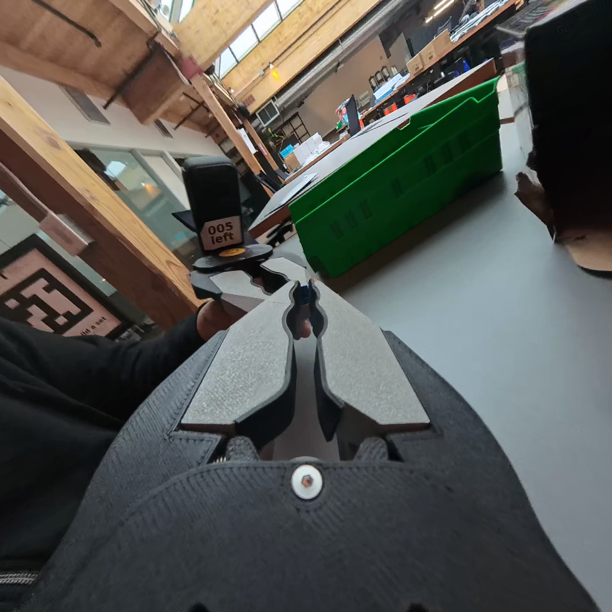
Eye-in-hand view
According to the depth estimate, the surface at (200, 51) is 395.6 centimetres from the camera.
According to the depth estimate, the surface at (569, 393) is 13.1 centimetres from the camera.
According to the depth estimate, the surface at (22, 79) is 272.5 centimetres from the camera.
